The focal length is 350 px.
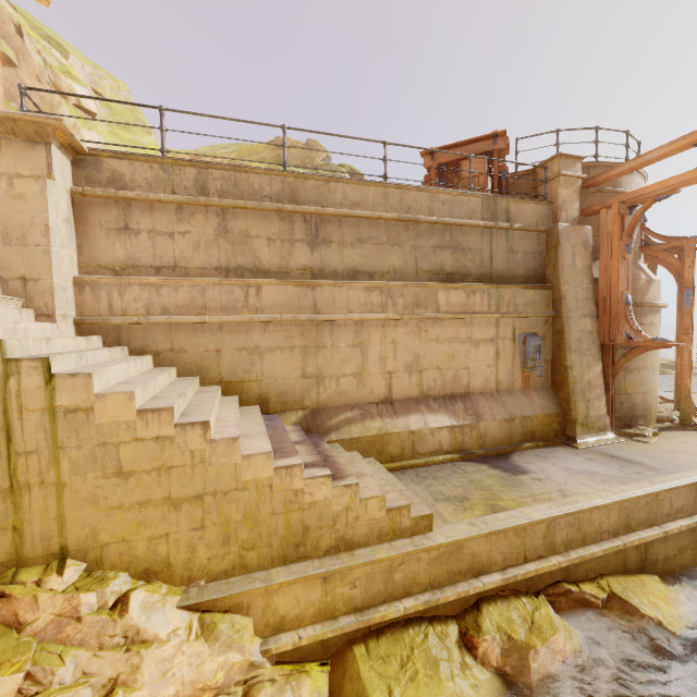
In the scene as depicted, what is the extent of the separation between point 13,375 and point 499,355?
8356mm

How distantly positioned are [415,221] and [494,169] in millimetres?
3849

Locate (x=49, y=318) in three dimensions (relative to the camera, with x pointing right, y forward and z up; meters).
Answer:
(-4.43, 5.16, 0.44)

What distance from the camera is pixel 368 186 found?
7.27 metres

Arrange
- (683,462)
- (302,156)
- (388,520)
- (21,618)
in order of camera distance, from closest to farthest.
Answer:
1. (21,618)
2. (388,520)
3. (683,462)
4. (302,156)

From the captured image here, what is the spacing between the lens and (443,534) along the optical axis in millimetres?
4730

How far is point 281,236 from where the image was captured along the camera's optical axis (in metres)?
6.77

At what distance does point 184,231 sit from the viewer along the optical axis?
625 centimetres

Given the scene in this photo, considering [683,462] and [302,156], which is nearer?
[683,462]

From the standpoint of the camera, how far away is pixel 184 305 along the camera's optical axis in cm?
612

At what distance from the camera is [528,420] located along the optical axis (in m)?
8.07

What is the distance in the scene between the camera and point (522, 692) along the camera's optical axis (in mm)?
4234

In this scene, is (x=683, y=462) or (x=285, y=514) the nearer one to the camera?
(x=285, y=514)

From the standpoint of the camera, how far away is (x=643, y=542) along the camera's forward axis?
19.3 ft

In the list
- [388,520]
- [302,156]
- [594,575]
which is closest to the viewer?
[388,520]

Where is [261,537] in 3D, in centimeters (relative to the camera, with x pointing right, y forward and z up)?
(-101, 408, -221)

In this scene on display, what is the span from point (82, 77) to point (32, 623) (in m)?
28.9

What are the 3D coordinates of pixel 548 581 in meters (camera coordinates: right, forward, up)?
(3.02, 5.26, -3.51)

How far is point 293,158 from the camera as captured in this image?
25.8 meters

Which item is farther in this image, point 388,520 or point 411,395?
point 411,395

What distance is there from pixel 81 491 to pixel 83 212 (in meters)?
4.65

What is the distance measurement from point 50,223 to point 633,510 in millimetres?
10166

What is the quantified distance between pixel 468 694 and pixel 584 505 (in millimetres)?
3081
